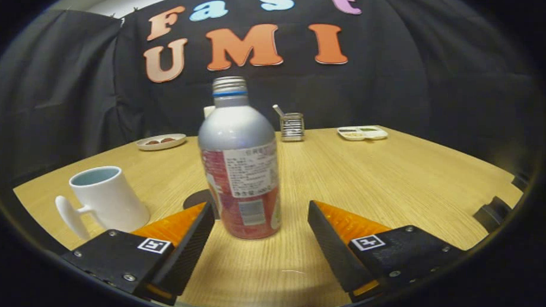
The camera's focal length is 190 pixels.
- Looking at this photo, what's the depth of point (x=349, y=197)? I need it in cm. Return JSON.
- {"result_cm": 25.4}
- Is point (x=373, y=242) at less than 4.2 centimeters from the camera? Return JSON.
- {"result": false}
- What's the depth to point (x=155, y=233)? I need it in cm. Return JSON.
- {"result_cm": 9.2}
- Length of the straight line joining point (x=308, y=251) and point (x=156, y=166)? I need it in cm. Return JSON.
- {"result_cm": 45.1}
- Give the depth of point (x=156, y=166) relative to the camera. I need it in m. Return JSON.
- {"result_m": 0.448}
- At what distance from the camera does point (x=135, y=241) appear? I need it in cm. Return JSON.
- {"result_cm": 7.1}
